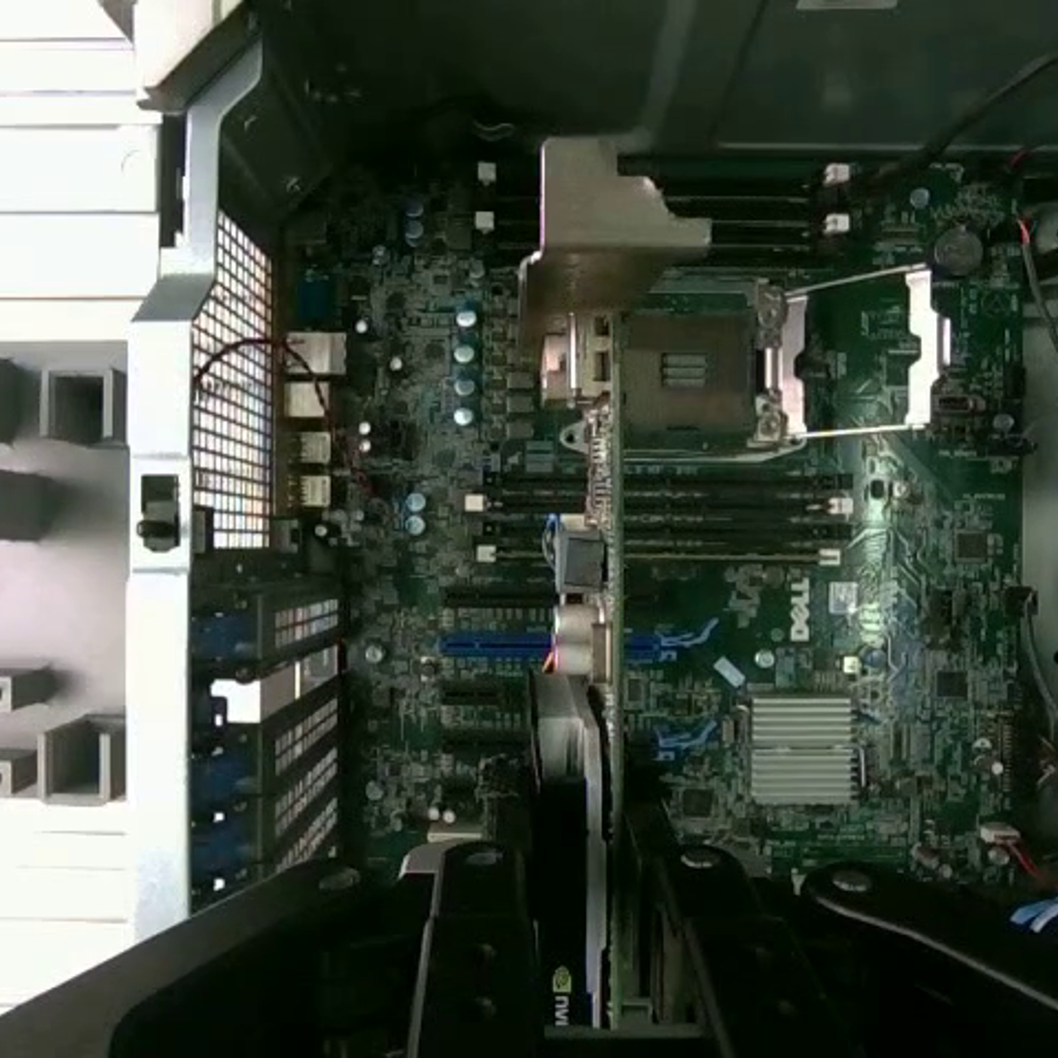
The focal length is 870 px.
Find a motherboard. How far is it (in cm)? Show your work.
Pixel: (818, 706)
Edges: (302, 518), (1019, 523)
Size in pixels = √((1019 - 302)² + (523 - 518)²) = 717 px
Real size ≈ 30.2 cm
Distance from the camera = focal length · real size / size in pixels = 870 · 30.2 / 717 = 36.6 cm
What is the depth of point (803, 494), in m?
0.364
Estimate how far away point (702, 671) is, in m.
0.367
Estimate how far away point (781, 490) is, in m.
0.364
